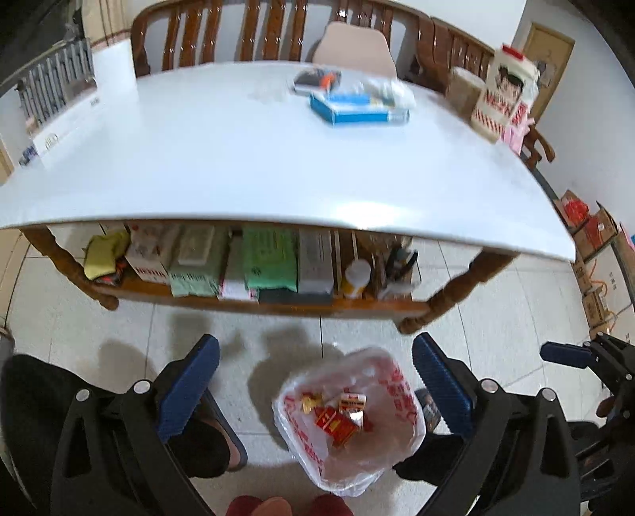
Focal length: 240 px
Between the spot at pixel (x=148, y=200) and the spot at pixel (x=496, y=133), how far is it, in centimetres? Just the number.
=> 51.9
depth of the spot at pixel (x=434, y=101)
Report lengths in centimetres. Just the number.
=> 37.6
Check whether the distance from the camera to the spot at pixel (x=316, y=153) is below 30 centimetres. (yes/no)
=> Yes.
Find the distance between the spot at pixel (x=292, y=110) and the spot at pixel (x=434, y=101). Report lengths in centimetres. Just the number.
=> 34.6
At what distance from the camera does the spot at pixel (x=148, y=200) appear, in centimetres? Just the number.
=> 15.4
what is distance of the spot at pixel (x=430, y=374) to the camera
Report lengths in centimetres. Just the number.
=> 8.7
